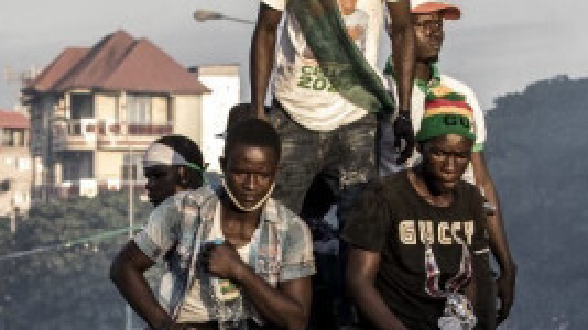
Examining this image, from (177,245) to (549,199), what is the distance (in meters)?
56.7

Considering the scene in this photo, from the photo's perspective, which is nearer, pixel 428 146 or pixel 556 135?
pixel 428 146

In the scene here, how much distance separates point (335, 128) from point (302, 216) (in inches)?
17.0

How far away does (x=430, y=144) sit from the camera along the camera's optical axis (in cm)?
898

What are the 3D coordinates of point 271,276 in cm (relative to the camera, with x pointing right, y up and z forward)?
(-8, -42, 900)

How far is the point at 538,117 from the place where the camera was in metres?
75.7

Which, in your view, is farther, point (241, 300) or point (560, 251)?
point (560, 251)

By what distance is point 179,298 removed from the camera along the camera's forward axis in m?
9.03

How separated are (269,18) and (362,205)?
1.58 meters

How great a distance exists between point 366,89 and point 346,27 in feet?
0.91

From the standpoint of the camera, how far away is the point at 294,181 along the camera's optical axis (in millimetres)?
10058

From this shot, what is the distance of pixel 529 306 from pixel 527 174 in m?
5.98

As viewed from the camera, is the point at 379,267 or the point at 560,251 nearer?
the point at 379,267

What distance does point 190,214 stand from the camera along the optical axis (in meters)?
9.08

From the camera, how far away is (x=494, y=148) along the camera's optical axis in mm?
73931

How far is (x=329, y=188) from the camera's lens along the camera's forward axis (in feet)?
33.7

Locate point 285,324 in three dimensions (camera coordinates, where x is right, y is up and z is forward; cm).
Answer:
(-3, -60, 891)

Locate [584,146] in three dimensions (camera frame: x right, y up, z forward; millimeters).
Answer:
(8260, 527, 67633)

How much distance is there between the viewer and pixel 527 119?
76.3m

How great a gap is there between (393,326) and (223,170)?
0.88 meters

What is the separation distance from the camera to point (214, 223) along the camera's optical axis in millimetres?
9016
